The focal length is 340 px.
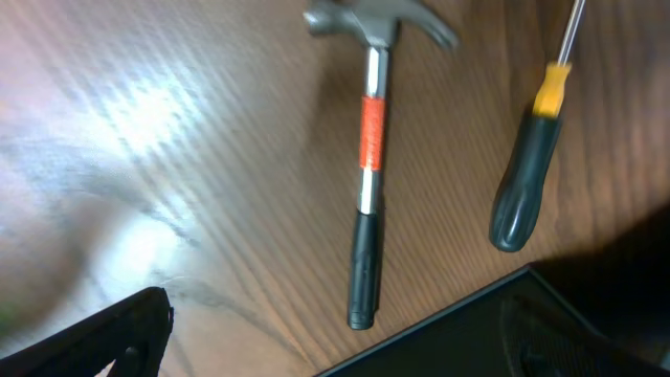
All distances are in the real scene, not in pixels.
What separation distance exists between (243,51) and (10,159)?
125 mm

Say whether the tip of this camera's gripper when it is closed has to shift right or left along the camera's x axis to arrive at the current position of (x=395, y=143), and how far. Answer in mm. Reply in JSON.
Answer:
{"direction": "right", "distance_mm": 30}

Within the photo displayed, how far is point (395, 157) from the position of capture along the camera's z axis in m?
0.177

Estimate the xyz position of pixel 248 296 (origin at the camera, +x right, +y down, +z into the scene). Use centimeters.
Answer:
(-5.4, 6.5, 20.4)

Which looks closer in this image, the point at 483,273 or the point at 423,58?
the point at 423,58

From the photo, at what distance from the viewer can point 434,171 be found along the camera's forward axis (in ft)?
0.597

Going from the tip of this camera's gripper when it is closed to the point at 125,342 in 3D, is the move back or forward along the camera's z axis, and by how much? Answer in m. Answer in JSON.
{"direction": "back", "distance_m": 0.019}

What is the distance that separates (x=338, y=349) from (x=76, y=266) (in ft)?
0.539

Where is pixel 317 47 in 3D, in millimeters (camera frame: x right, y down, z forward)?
(-9, -64, 153)

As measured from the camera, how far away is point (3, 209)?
171 mm

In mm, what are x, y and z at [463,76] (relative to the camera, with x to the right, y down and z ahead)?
(60, -54, 164)

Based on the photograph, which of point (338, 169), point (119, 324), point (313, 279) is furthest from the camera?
point (313, 279)

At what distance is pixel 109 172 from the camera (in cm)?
16.8

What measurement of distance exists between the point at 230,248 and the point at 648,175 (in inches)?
9.55

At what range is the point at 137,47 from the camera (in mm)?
148

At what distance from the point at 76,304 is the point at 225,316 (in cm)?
8.5

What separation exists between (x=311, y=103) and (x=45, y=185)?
0.139 meters

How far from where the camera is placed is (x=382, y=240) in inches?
7.70

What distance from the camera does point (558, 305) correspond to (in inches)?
7.27

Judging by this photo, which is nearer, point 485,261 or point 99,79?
point 99,79

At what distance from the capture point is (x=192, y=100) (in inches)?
6.22

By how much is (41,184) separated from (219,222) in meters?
0.088

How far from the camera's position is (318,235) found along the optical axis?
0.191 meters

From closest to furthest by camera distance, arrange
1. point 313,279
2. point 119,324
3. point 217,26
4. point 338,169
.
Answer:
point 119,324
point 217,26
point 338,169
point 313,279

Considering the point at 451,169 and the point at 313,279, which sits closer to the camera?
the point at 451,169

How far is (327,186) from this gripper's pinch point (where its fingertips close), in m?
0.092

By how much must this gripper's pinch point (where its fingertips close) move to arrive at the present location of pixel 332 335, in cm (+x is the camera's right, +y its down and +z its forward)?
(-0.3, 6.2, 12.6)
